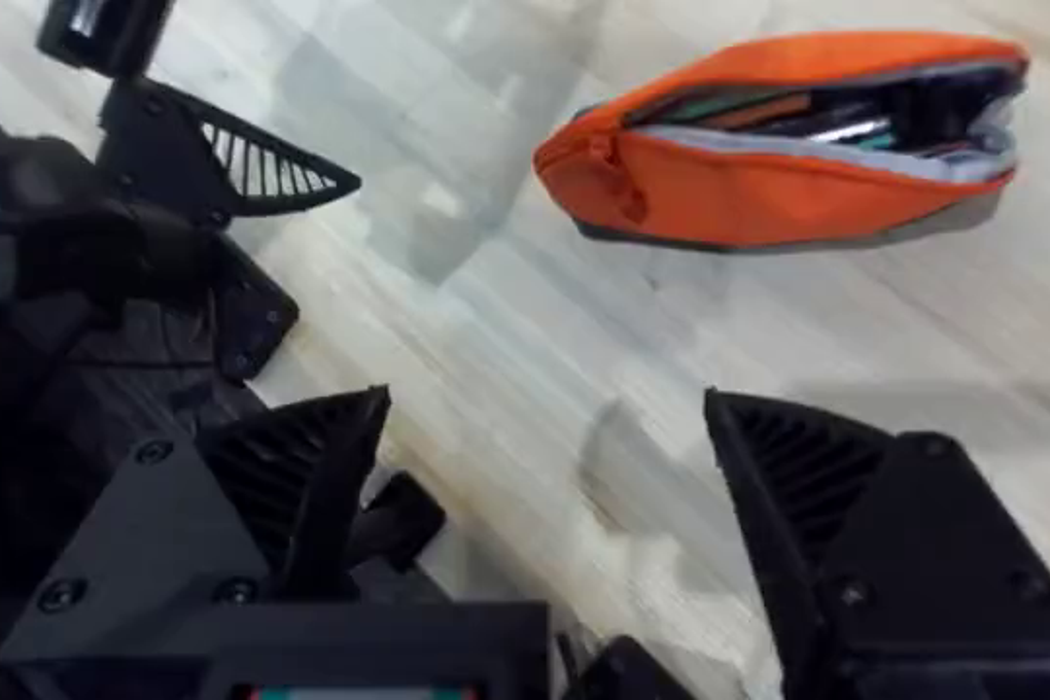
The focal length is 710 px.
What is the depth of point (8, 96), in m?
0.581
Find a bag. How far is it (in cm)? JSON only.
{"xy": [786, 144], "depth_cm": 32.0}
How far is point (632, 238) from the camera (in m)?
0.424
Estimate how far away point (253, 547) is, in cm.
11.8
